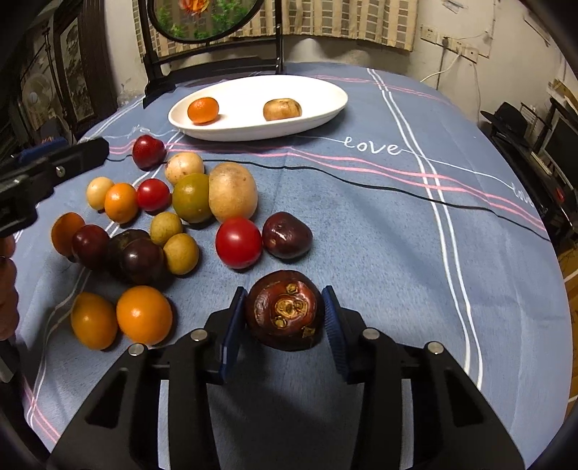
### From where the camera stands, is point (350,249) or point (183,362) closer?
Point (183,362).

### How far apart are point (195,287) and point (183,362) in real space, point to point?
roughly 3.3 inches

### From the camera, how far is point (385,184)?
7.2 inches.

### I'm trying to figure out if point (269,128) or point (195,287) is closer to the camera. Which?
Point (195,287) sits closer.

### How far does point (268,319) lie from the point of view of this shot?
Point (268,319) sits about 3.9 inches away.

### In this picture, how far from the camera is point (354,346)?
The camera is 2.7 inches from point (354,346).

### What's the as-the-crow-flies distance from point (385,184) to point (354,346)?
Around 6.2 inches, point to point.

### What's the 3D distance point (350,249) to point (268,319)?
I'd say 3.0 inches.

